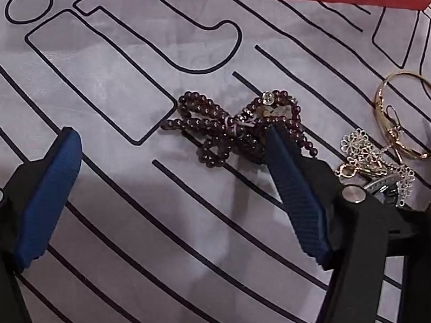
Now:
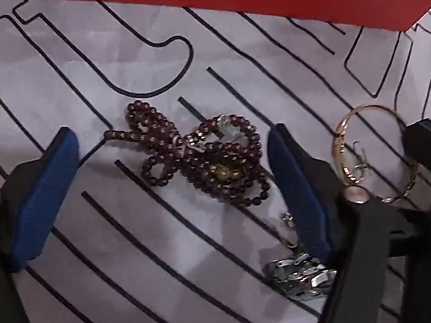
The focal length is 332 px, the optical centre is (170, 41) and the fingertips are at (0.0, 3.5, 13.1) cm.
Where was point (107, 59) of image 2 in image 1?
[166, 42]
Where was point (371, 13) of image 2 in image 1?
out of view
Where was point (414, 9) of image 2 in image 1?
out of view
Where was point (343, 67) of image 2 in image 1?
[371, 43]
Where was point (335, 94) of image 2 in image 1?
[367, 66]
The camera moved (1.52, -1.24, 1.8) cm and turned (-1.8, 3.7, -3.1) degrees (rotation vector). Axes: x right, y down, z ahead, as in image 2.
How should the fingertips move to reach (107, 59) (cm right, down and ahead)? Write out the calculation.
In image 1: (166, 42)
Lens distortion: small
With the camera's turn undone = (166, 42) rotated by (1.8, -3.7, 3.1) degrees = (145, 31)
Disparity in x = 145 - 107 = 38 px
Pixels from centre = 145 - 170 = -25 px
Depth = (focal length * move right - pixels from centre * move ahead) / disparity = (332 * 1.52 - (-25) * 1.8) / 38 = (504.64 - (-45)) / 38 = 549.64 / 38 = 14.5 cm
Right of the camera = (x - centre x) * depth / focal length = (107 - 170) * 14.5 / 332 = -2.8 cm
Down from the camera = (y - centre y) * depth / focal length = (59 - 41) * 14.5 / 332 = 0.8 cm
From the fingertips = (right, down, depth) - fingertips = (-2.8, 0.8, 14.5) - (0.0, 3.5, 13.1) = (-2.8, -2.7, 1.4) cm
Is that point where the fingertips would close? no
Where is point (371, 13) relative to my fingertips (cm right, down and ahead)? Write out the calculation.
In image 1: out of view, so can't triangulate
Estimated depth ~ 16.5 cm
Right of the camera ~ 11.5 cm
Down from the camera ~ -1.6 cm
From the fingertips = (right, down, depth) - fingertips = (11.5, -1.6, 16.5) - (0.0, 3.5, 13.1) = (11.5, -5.1, 3.4) cm
Is that point where the fingertips would close? no
